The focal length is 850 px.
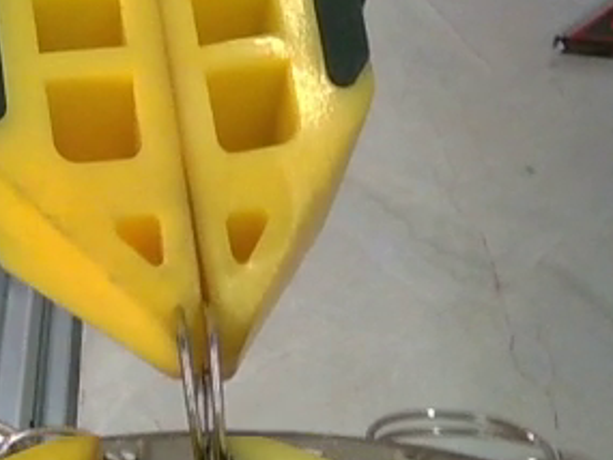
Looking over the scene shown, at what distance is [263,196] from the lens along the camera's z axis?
95 millimetres

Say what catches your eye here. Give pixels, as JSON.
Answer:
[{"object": "ring", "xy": [205, 387]}]

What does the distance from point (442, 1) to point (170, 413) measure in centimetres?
23.3

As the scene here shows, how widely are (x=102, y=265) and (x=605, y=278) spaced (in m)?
0.248

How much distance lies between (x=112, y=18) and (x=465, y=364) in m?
0.219

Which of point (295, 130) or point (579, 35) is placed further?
point (579, 35)

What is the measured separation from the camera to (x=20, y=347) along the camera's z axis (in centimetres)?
31.4

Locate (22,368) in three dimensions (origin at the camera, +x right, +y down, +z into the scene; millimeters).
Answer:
(-106, 52, 308)

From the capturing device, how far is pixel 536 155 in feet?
1.121

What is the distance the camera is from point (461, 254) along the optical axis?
31.7cm

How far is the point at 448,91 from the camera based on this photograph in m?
0.369

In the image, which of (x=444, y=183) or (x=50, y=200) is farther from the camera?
(x=444, y=183)

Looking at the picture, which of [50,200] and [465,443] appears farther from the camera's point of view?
[465,443]

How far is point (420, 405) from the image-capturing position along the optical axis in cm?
28.4

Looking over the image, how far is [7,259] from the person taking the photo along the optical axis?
0.100 metres

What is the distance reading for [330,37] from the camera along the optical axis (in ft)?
0.334

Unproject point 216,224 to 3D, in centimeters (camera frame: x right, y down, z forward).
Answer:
(-1.0, -0.1, 9.3)
